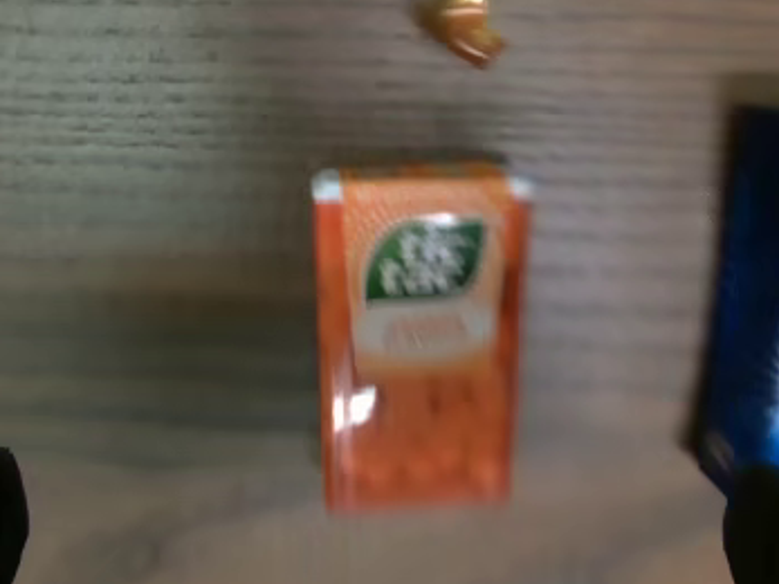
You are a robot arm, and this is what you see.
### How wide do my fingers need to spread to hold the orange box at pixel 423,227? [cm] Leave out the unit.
3.5

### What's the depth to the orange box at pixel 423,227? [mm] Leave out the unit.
123

